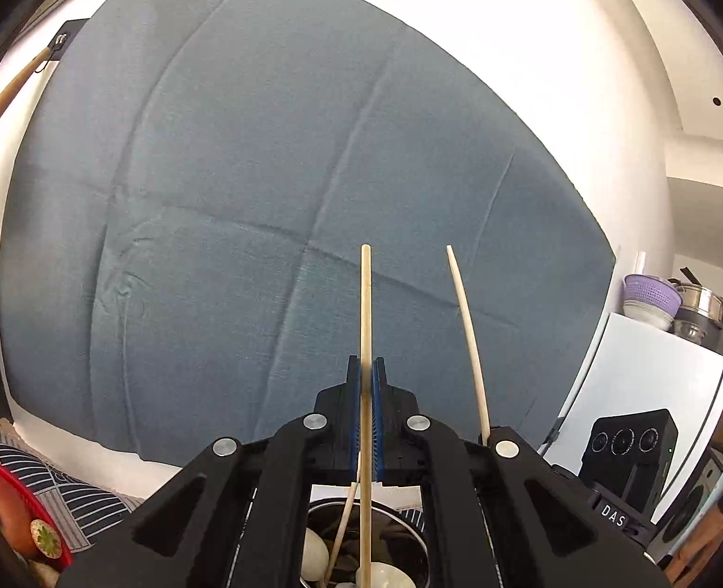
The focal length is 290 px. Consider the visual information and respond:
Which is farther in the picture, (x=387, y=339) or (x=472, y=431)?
(x=472, y=431)

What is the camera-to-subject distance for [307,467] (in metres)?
0.065

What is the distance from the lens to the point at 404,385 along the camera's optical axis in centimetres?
34.7

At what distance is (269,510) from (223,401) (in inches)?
10.20

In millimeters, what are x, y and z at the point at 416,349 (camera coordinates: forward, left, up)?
(340, -66, -67)

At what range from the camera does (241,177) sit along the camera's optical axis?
22.2 centimetres

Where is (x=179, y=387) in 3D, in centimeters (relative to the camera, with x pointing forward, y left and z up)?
(24.1, 18.5, -9.5)

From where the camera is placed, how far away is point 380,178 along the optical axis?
27.3 centimetres

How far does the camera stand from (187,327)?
23.3cm

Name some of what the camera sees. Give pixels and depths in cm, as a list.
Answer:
- thinner pale stick [343,519]: 15.7 cm
- creased blue cloth [271,200]: 23.7 cm
- pale wooden chopstick [366,326]: 13.7 cm
- metal cup [414,528]: 15.9 cm

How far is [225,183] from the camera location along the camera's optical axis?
0.713 ft

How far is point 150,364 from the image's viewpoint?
0.224 meters

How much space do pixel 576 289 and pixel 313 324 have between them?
0.554 m

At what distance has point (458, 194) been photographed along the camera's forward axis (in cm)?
31.5

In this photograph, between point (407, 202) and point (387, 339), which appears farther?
point (387, 339)

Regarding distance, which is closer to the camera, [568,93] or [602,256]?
[568,93]

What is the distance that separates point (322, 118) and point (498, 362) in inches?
16.58

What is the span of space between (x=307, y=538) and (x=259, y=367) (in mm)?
172
